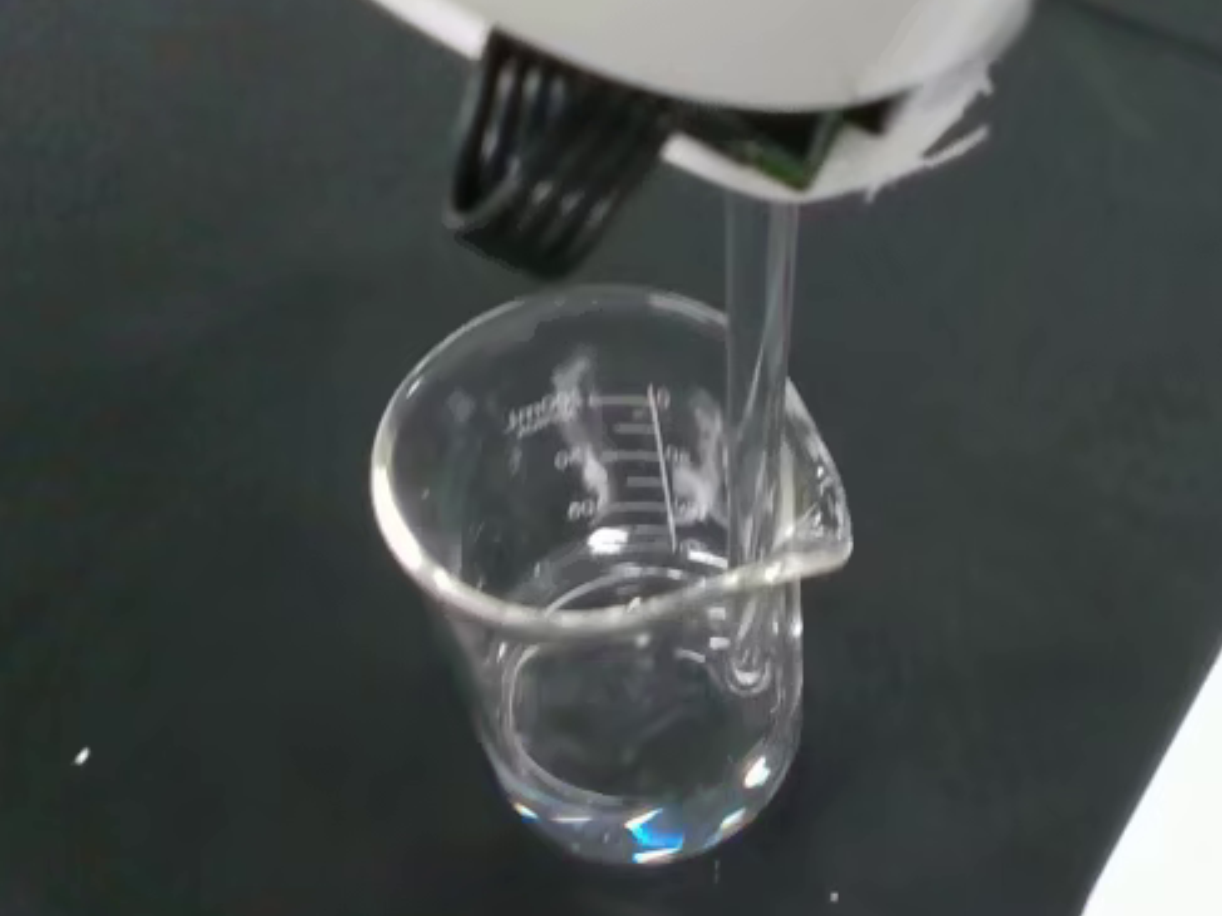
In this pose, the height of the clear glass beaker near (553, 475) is 9.7 cm.
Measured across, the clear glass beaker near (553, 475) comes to 6.6 cm.
